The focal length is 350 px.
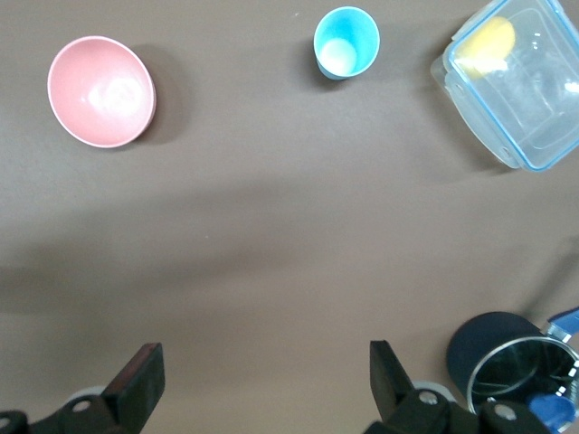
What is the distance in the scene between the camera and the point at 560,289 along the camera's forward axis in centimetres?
55.4

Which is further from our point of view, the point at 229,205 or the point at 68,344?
the point at 68,344

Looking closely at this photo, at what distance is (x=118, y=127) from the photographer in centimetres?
48.3

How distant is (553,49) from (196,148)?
482 millimetres

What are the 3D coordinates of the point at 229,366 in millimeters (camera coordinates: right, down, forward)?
(-104, 248, 583)

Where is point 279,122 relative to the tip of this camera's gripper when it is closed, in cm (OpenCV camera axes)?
(-0.7, -19.7, 33.8)

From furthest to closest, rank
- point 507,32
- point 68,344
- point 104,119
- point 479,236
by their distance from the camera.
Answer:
point 68,344, point 479,236, point 104,119, point 507,32

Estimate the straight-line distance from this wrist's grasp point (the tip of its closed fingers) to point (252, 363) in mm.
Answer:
459

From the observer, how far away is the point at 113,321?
567 millimetres

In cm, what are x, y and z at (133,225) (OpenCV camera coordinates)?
(-24.2, 1.1, 53.3)

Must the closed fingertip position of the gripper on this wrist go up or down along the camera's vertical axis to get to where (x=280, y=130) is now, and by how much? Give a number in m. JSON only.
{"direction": "up", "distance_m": 0.186}

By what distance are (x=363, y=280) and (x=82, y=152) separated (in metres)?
0.465

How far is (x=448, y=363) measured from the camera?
571 mm

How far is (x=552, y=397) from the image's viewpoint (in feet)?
1.491

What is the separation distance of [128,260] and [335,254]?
1.061 ft

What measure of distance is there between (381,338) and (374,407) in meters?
0.132

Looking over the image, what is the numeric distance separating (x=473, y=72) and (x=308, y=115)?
21.7cm

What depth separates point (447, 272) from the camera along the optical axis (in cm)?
54.8

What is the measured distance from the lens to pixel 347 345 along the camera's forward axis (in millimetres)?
575

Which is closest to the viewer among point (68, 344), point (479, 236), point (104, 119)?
point (104, 119)

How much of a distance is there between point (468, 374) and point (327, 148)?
0.388 m

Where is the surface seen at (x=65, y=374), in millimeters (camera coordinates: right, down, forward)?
(-383, 265, 587)

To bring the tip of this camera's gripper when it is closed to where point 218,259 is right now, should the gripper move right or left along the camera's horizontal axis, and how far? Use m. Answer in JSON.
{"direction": "left", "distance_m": 0.103}

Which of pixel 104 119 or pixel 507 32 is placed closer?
pixel 507 32

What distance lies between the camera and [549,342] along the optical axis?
49.7 centimetres

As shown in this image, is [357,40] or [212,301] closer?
[357,40]

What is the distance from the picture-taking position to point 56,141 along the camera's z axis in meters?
0.507
